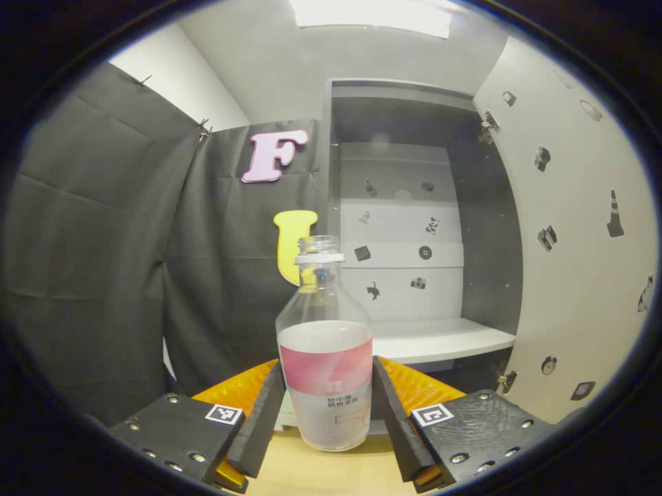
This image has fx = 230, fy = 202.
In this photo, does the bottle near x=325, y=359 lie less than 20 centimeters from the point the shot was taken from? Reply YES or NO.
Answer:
YES
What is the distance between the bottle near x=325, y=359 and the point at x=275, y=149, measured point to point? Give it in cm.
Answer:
110.5 centimeters
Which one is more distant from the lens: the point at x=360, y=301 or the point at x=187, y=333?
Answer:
The point at x=187, y=333
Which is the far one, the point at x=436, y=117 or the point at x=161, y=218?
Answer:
The point at x=161, y=218
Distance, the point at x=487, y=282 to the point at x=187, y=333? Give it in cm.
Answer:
115.0 centimeters
